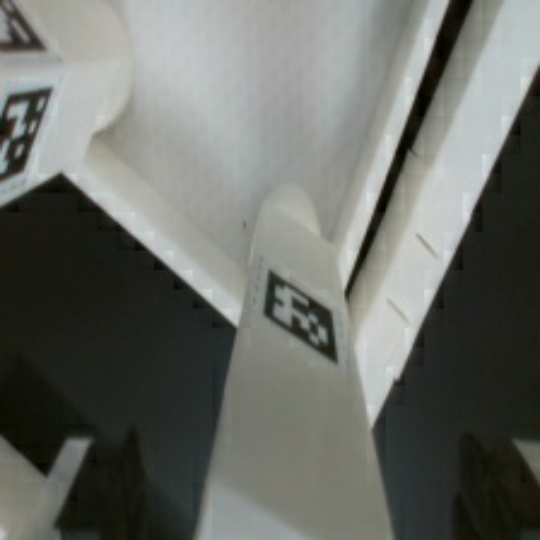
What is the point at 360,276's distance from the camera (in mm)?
189

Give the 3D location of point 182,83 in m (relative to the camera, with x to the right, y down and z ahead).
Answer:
(-0.043, -0.049, 0.181)

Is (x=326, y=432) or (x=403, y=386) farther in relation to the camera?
(x=403, y=386)

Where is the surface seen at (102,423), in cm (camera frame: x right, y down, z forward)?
(-9.8, 5.1, 21.9)

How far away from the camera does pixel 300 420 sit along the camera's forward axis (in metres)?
0.074

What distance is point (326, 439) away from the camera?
7.3 centimetres

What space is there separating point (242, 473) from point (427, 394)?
16.9 cm

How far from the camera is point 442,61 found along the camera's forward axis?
175mm

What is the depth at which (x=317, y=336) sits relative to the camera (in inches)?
3.87

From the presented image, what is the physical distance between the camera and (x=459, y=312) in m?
0.195

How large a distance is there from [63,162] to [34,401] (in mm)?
103

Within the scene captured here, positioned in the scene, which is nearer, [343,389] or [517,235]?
[343,389]

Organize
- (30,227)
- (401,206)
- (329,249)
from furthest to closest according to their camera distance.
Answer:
(30,227) → (401,206) → (329,249)

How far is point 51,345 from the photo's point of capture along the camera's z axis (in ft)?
0.694

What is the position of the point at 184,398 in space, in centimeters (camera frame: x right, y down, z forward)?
(-5.0, 4.2, 21.4)

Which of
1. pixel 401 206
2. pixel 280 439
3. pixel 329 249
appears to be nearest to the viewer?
pixel 280 439

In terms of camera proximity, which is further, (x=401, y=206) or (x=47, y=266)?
(x=47, y=266)

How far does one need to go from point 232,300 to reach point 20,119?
0.089 metres

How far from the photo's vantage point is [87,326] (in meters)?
0.208

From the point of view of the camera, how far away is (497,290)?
192 mm

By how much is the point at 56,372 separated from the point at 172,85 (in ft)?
0.377

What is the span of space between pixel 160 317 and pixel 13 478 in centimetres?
10.1

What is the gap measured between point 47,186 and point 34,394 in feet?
0.232
